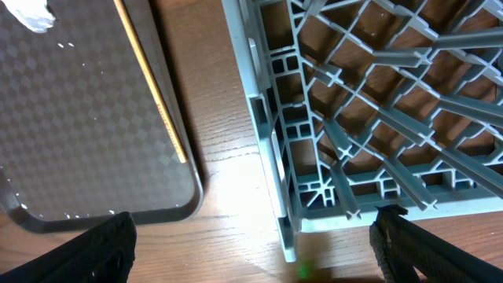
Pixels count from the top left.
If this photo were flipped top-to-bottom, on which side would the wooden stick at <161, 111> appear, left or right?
left
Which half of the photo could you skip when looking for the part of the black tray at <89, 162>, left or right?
right
